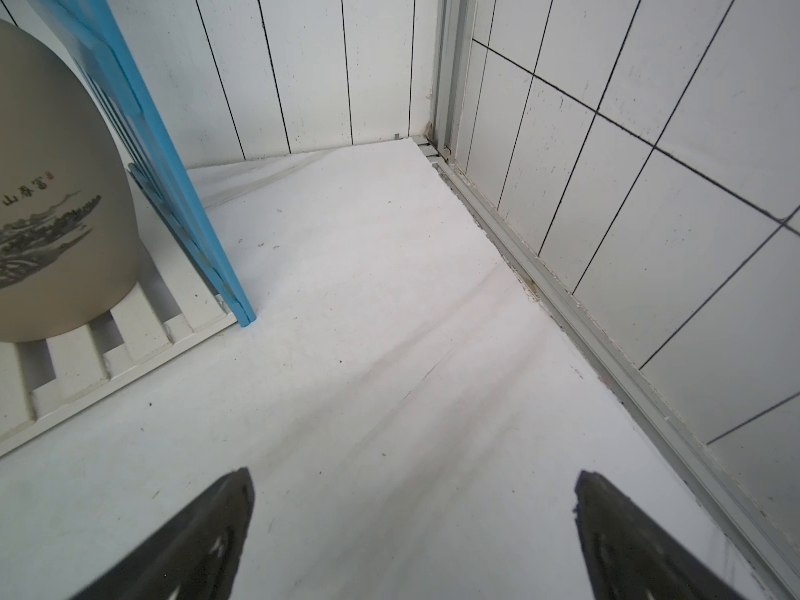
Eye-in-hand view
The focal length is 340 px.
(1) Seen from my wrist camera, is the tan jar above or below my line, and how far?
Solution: 2.6 inches up
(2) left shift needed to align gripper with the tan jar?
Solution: yes
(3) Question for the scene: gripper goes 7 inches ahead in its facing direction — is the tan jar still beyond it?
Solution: no
